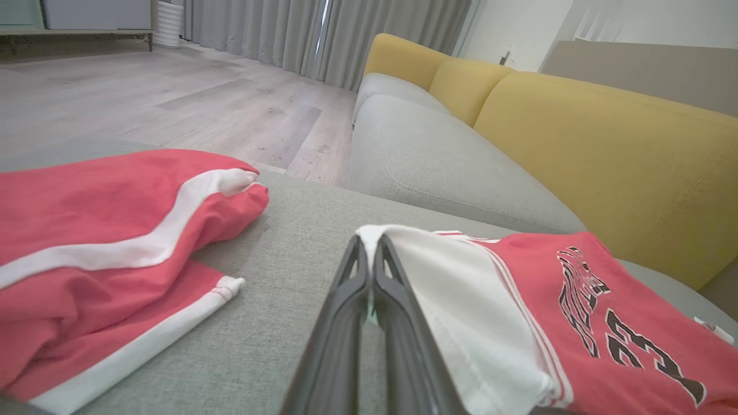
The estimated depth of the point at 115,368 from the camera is 126 mm.
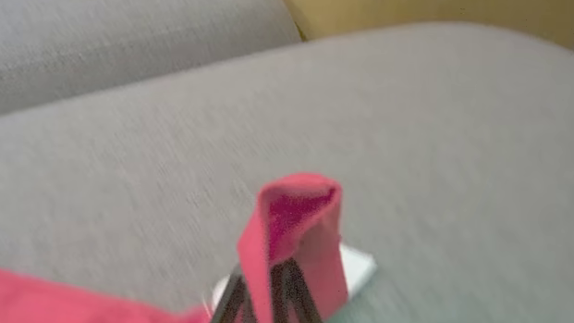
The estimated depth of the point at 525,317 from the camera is 137 mm.
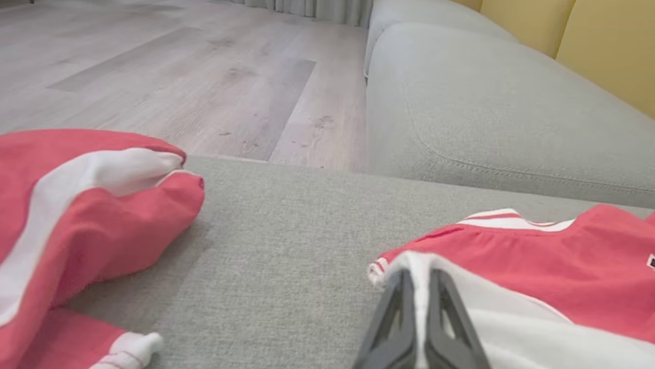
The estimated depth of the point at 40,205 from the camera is 197 mm.
